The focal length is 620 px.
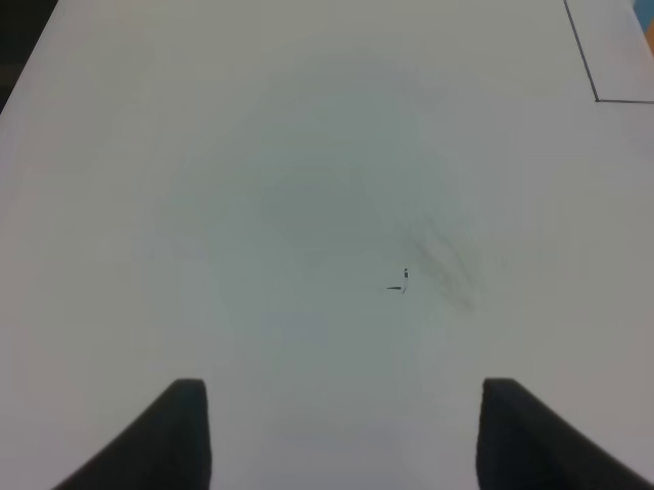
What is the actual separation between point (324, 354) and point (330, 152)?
18.3 cm

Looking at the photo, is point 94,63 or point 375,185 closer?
point 375,185

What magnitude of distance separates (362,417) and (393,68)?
0.336m

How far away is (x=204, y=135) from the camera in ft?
1.690

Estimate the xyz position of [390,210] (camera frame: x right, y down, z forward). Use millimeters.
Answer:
(49, -23, 469)

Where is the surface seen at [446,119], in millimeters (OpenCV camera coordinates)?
(103, -104, 534)

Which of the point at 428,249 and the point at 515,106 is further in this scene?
the point at 515,106

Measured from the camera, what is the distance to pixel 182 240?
0.450 meters

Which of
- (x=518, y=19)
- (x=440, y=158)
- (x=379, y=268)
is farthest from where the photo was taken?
(x=518, y=19)

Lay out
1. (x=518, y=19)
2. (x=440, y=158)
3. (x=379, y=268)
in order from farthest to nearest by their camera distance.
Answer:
(x=518, y=19) > (x=440, y=158) > (x=379, y=268)

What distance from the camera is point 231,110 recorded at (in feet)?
1.754

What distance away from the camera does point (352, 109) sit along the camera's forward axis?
1.772 ft

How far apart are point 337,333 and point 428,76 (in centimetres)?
28.1

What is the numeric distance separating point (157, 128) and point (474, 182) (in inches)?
10.33

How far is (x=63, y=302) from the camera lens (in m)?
0.419

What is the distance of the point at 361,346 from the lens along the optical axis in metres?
0.399

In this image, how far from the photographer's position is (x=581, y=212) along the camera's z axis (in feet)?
1.540

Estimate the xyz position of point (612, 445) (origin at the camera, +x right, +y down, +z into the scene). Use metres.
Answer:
(0.164, 0.118, 0.360)

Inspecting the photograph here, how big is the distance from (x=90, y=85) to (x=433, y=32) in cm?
32.6

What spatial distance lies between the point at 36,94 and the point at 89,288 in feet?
0.721

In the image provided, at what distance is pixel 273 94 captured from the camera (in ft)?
1.802

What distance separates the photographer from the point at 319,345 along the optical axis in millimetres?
400

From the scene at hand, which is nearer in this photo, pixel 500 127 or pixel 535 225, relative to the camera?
pixel 535 225
